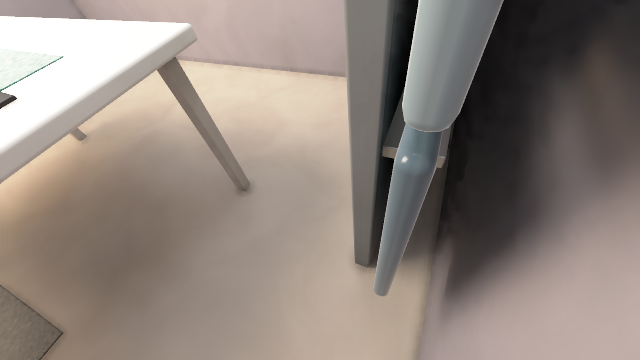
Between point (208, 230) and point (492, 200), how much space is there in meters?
1.12

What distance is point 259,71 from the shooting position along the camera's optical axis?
2.02 m

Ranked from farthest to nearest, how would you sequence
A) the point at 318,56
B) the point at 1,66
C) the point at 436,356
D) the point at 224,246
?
the point at 318,56 → the point at 224,246 → the point at 1,66 → the point at 436,356

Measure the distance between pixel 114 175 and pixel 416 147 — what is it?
182.7 cm

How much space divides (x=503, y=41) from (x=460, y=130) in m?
0.42

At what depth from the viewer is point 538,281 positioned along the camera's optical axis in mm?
279

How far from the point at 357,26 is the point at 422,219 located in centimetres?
93.0

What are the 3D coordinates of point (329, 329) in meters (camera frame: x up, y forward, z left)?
(-0.520, 0.857, -0.033)

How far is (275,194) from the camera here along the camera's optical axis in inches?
48.81

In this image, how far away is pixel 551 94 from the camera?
14.14 inches

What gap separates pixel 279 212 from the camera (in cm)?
117.2

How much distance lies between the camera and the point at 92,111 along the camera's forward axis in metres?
0.56

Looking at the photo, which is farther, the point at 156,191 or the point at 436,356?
the point at 156,191

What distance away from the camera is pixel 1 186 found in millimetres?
1550

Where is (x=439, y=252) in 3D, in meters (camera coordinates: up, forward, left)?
(-0.256, 0.871, -0.422)

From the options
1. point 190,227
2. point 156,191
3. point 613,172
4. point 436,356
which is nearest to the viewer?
point 613,172

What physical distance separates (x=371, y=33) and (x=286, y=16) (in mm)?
1633

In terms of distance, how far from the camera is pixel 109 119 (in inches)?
73.43

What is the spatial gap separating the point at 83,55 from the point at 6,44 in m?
0.44

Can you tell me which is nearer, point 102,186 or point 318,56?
point 102,186

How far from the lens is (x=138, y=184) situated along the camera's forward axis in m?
1.41

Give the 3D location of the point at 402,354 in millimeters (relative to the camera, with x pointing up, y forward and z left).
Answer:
(-559, 790, -264)

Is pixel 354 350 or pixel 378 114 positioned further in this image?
pixel 354 350
